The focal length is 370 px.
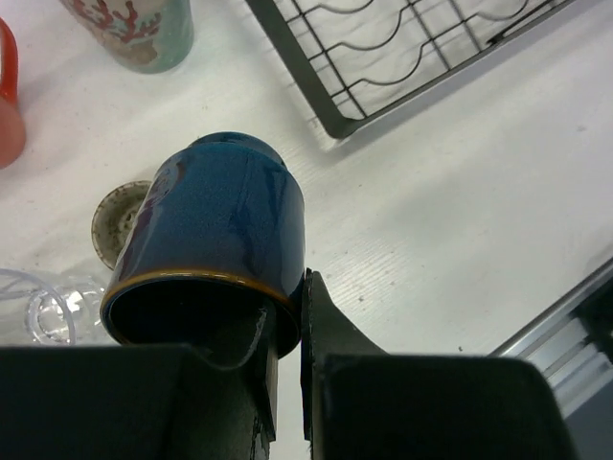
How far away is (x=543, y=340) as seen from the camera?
354mm

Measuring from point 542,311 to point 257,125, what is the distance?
0.32 m

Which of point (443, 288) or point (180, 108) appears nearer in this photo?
point (180, 108)

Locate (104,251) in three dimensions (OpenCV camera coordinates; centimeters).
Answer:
(-15.1, 1.4, 27.0)

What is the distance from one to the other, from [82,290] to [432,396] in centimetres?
32.9

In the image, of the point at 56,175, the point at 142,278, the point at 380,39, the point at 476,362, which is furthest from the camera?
the point at 380,39

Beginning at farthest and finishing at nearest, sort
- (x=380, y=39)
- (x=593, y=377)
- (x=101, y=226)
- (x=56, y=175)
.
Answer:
(x=593, y=377), (x=380, y=39), (x=56, y=175), (x=101, y=226)

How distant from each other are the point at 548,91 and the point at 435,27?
135mm

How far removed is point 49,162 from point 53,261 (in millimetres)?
79

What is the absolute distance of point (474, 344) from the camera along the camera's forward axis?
347 millimetres

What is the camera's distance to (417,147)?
13.51 inches

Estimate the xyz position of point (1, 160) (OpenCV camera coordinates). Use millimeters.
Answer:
(-233, -54, 276)

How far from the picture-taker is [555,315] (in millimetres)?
356

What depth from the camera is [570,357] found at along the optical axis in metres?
0.36

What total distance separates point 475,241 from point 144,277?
0.32 metres

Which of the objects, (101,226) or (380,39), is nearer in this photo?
(101,226)

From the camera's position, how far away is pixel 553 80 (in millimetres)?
366

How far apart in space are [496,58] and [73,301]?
436mm

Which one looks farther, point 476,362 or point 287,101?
point 287,101

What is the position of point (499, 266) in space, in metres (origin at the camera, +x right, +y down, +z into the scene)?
(0.178, 0.032, 0.353)

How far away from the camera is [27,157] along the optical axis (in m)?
0.29

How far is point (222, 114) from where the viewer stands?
318 millimetres

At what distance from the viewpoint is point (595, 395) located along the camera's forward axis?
35.9 centimetres
